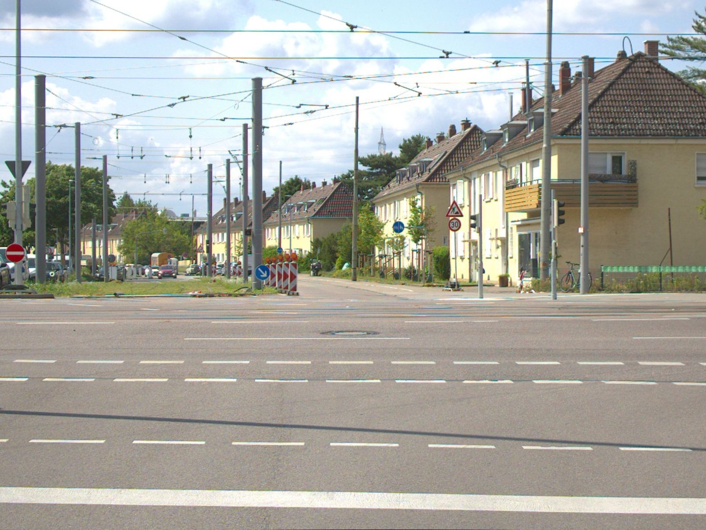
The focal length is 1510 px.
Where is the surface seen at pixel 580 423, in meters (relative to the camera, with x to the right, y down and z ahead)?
(1.88, 1.31, 12.50)

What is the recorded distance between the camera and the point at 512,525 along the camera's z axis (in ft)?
26.7

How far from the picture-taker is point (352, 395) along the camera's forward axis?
14.1m

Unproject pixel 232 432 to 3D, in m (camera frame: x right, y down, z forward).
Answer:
(-0.92, 1.27, 11.59)

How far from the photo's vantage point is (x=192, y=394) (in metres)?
14.1

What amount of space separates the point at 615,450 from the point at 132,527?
14.0ft

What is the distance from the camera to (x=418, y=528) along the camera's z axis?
7992 millimetres

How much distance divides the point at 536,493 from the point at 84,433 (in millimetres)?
3860

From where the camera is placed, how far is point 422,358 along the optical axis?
57.9ft

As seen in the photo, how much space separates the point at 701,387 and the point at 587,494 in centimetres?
627

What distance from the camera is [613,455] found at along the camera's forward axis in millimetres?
10858

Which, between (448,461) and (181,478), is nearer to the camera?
(181,478)

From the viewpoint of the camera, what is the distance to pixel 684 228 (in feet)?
207

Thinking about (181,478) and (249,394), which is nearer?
(181,478)

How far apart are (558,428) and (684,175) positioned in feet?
173

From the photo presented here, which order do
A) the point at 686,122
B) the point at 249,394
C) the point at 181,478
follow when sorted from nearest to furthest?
1. the point at 181,478
2. the point at 249,394
3. the point at 686,122

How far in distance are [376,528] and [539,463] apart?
275 centimetres

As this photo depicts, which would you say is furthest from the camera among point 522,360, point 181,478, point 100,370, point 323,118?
point 323,118

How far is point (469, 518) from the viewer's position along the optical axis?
8371 mm

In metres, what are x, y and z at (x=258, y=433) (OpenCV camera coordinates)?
(-0.72, 1.28, 11.56)

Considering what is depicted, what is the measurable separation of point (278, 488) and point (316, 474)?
0.54 meters

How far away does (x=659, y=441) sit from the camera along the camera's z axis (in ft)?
37.9

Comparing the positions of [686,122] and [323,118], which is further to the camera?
[686,122]
